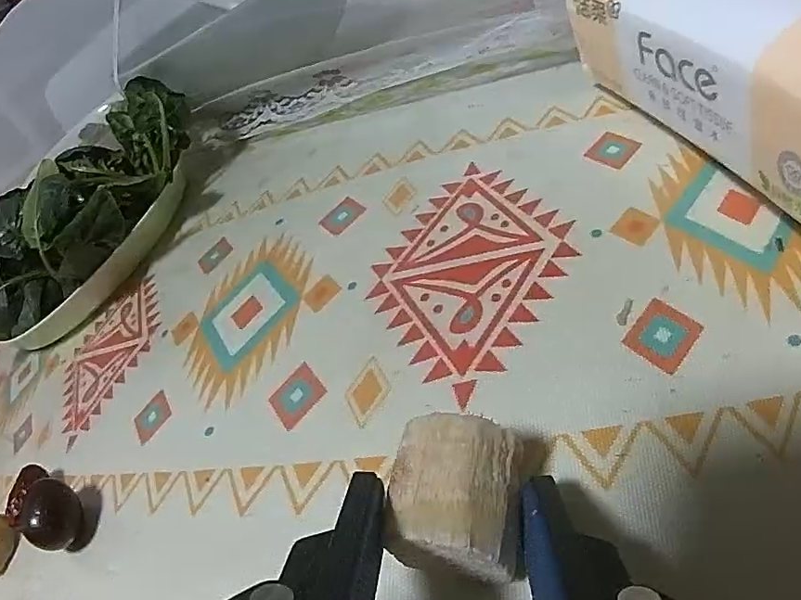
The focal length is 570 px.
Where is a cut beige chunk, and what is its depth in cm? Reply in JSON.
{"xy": [450, 504], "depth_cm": 10.8}
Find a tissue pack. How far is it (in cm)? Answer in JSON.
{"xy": [772, 70], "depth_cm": 11.8}
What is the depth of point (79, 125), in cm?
46.3
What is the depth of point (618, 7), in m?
0.169
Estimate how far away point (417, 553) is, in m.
0.112
